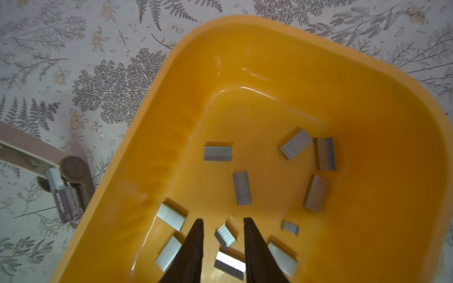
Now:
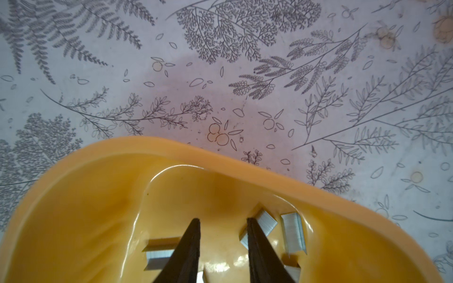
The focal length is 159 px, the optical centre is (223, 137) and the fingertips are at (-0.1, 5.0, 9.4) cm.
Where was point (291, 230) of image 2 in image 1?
[323, 151]
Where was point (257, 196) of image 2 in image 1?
[297, 121]
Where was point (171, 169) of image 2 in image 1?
[235, 91]
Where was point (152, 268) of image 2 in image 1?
[208, 159]
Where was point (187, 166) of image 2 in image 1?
[248, 89]
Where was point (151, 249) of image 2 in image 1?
[208, 145]
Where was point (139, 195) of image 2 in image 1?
[204, 106]
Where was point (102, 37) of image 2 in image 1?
[197, 4]
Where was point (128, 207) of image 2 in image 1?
[198, 112]
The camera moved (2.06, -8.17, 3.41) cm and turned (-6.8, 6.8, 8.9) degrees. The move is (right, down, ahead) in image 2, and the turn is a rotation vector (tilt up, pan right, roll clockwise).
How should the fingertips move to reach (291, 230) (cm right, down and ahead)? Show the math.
In image 1: (323, 151)
Lens distortion: small
Without the rotation = (323, 151) rotated by (6.8, -6.8, -8.9) degrees = (298, 119)
Disparity in y = 119 - 230 = -111 px
Pixels from centre = 119 - 137 = -18 px
Depth = (focal length · move down - pixels from centre · move ahead) / disparity = (159 · (-8.17) - (-18) · 3.41) / (-111) = (-1299.03 - (-61.38)) / (-111) = -1237.65 / (-111) = 11.2 cm
Right of the camera ≈ 4.8 cm
Down from the camera ≈ 6.2 cm
Offset = (right, down, depth) - fingertips = (4.8, 6.2, 11.2) - (-0.1, 5.0, 9.4) = (4.9, 1.2, 1.8) cm
Between the fingers? no
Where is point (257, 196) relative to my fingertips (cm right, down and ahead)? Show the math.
In image 1: (297, 121)
Lens distortion: small
Without the rotation = (297, 121) rotated by (6.8, -6.8, -8.9) degrees = (272, 93)
Disparity in y = 93 - 196 = -103 px
Pixels from centre = 93 - 137 = -44 px
Depth = (focal length · move down - pixels from centre · move ahead) / disparity = (159 · (-8.17) - (-44) · 3.41) / (-103) = (-1299.03 - (-150.04)) / (-103) = -1148.99 / (-103) = 11.2 cm
Right of the camera ≈ 2.4 cm
Down from the camera ≈ 3.9 cm
Offset = (right, down, depth) - fingertips = (2.4, 3.9, 11.2) - (-0.1, 5.0, 9.4) = (2.5, -1.1, 1.8) cm
Between the fingers? no
